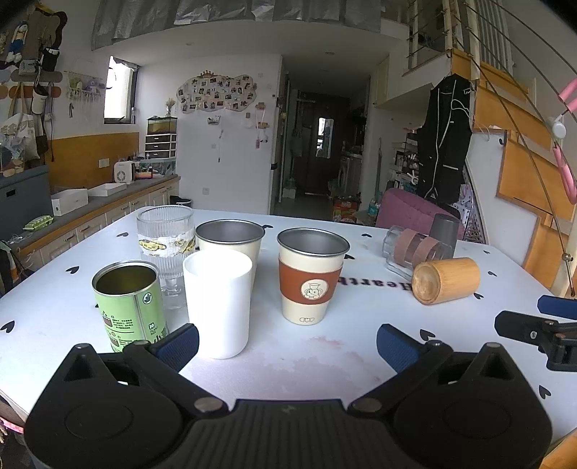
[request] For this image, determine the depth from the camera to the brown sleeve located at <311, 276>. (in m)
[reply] The camera is 0.281 m from the brown sleeve located at <311, 276>.
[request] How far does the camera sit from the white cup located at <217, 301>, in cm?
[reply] The white cup located at <217, 301> sits about 21.4 cm away.
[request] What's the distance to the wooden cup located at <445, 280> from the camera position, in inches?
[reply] Depth: 13.6 in.
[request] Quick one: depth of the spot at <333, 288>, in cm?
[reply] 30.4 cm, roughly.
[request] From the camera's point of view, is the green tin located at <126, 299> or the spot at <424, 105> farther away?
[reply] The spot at <424, 105>, by depth.
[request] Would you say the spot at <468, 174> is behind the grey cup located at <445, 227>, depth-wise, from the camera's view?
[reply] yes
